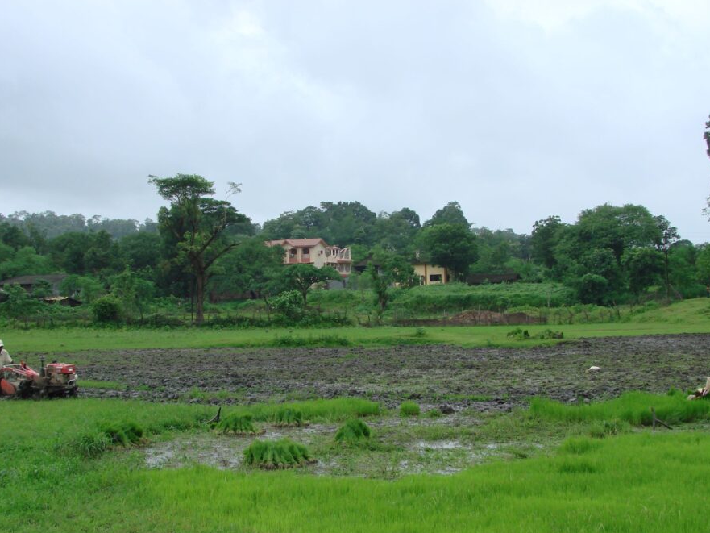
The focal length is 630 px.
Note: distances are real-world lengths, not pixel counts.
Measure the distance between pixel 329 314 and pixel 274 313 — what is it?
15.4ft

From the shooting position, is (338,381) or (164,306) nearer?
(338,381)

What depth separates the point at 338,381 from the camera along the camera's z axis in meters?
21.8

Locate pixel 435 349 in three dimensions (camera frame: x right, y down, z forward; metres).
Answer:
(4.34, 4.49, 34.10)

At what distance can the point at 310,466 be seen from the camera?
10416 millimetres

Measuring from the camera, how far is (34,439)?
11422 mm

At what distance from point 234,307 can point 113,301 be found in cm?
2325

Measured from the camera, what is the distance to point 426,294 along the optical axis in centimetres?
6852

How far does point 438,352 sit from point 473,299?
34.9 meters

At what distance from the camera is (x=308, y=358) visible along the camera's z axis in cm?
3027

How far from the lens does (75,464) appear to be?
10.0 meters

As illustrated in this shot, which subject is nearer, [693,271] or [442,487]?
[442,487]

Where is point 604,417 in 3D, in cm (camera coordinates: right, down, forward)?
(534, 324, 1367)

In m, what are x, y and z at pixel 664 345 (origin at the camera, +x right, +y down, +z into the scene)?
(15.49, 3.97, 32.08)

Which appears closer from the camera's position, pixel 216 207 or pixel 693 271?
pixel 216 207

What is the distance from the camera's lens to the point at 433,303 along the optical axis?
64.6 m

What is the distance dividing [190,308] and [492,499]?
6308 cm

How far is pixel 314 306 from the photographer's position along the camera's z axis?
5941cm

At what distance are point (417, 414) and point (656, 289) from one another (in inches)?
2325

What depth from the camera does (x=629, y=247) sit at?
71679 mm

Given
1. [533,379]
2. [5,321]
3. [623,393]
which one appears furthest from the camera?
[5,321]

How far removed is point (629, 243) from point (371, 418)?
6531cm

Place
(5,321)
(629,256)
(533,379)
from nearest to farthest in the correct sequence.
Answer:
(533,379) < (5,321) < (629,256)
